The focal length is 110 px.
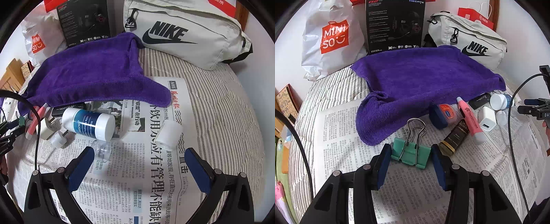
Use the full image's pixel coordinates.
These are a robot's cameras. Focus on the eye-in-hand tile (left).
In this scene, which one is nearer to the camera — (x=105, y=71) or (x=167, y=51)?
(x=105, y=71)

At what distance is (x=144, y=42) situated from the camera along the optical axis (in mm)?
246

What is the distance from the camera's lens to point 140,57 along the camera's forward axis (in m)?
0.242

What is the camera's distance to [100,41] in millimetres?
241

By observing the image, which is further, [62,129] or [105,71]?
[105,71]

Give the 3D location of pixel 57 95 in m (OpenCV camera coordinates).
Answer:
(-0.148, -0.038, 0.146)

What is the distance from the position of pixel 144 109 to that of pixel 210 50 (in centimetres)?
21.9

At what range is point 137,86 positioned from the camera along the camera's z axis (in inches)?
5.98

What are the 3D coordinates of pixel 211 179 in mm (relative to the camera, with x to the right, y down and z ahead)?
(52, 45, 53)

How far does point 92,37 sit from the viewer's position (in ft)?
0.987

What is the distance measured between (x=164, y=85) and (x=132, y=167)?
146mm

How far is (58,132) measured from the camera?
0.124m

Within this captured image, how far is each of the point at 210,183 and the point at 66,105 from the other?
0.227 meters

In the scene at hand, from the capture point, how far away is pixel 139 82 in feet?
0.484

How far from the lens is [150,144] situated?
14.0 centimetres

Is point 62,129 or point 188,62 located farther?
point 188,62

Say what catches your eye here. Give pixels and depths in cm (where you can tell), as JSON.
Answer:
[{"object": "newspaper", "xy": [155, 189], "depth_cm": 10.7}, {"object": "white roll", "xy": [169, 135], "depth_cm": 11.8}, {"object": "striped bed", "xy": [223, 120], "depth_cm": 15.8}, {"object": "clear cap", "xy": [103, 151]}, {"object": "grey waist bag", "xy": [189, 31]}, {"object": "blue-and-white bottle", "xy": [89, 125], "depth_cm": 11.8}]

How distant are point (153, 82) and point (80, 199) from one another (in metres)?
0.199
